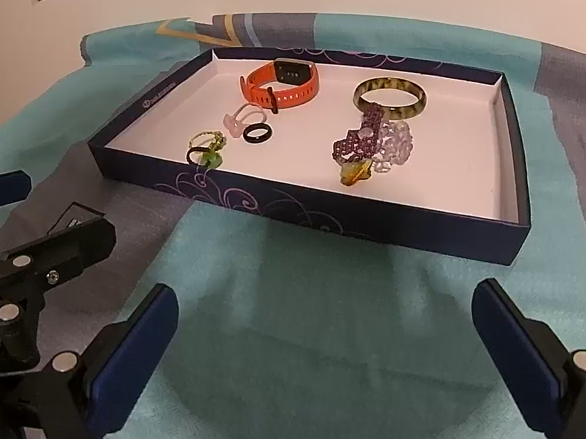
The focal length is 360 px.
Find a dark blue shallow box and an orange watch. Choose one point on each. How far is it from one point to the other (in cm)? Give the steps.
Dark blue shallow box: pixel (492, 240), depth ~ 16.5 cm
Orange watch: pixel (282, 69), depth ~ 33.2 cm
Gap across the image ~ 18.5 cm
Depth gap = 33.2 - 16.5 = 16.7 cm
Straight-line distance = sqrt(gap across the image**2 + depth gap**2) = sqrt(18.5**2 + 16.7**2) = 24.9 cm
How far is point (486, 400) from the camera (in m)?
0.122
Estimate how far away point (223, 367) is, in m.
0.144
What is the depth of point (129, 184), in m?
0.245
